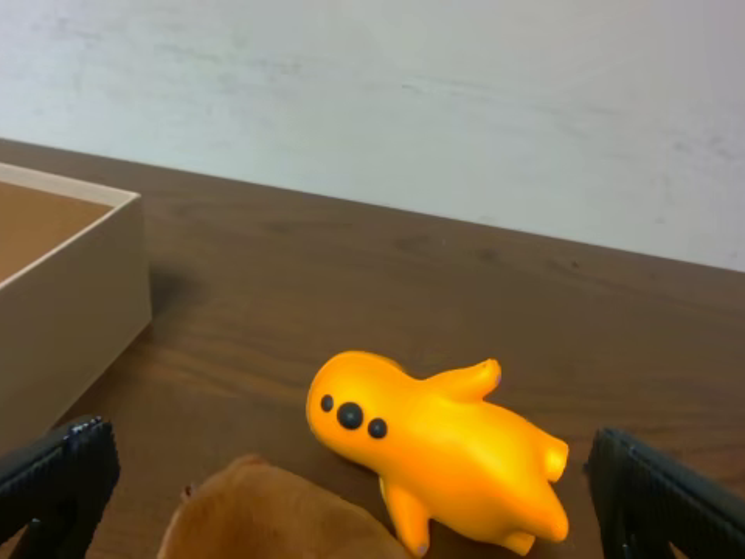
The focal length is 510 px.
### If a scanner read the photo column by column starting from the left, which would it reach first: the brown soft toy @ (x=256, y=513) or the orange toy @ (x=467, y=463)?
the brown soft toy

### Compared with the spot now at the image centre, does the brown soft toy @ (x=256, y=513) slip out of the picture later or earlier when the camera turns right?
earlier

